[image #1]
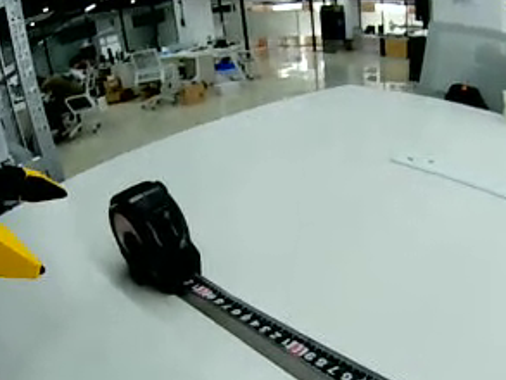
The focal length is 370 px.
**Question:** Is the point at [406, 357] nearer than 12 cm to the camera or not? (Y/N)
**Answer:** N

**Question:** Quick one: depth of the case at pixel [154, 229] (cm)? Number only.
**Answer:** 29

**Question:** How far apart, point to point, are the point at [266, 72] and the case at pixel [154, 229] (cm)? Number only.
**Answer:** 500

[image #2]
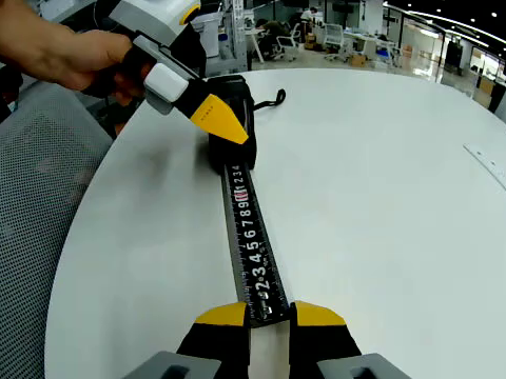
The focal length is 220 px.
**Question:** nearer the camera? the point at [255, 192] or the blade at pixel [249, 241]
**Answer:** blade at pixel [249, 241]

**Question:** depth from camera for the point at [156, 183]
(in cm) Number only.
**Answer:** 22

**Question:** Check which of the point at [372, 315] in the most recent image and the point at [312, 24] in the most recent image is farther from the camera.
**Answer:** point at [312, 24] in the most recent image

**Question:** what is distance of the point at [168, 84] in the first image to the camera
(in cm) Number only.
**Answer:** 421

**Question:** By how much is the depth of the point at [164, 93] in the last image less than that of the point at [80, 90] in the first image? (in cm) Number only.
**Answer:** 312

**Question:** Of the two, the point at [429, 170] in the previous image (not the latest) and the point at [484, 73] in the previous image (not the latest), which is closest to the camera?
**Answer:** point at [429, 170] in the previous image (not the latest)

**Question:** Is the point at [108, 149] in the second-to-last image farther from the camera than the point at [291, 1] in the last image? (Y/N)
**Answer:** N

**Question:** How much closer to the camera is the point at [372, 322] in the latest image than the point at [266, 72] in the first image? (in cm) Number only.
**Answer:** 488

